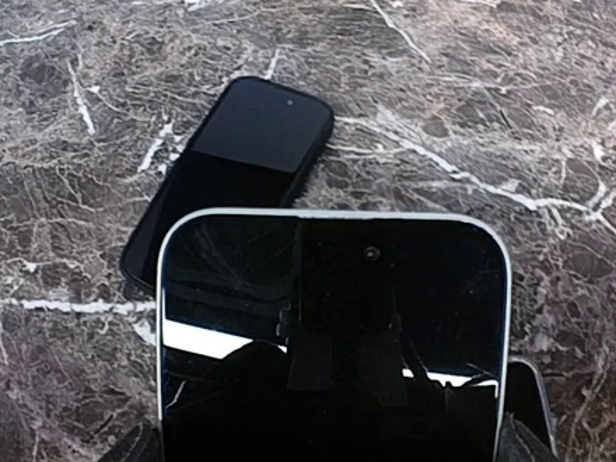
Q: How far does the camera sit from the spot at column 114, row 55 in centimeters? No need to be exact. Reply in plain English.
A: The image puts the spot at column 114, row 55 at a depth of 34 centimeters.
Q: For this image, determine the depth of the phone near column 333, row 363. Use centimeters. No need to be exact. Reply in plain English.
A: Seen from the camera, the phone near column 333, row 363 lies at a depth of 10 centimeters.
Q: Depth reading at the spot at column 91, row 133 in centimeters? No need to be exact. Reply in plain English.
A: The image puts the spot at column 91, row 133 at a depth of 31 centimeters.
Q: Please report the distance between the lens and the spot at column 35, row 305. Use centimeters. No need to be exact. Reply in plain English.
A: The depth at the spot at column 35, row 305 is 27 centimeters.
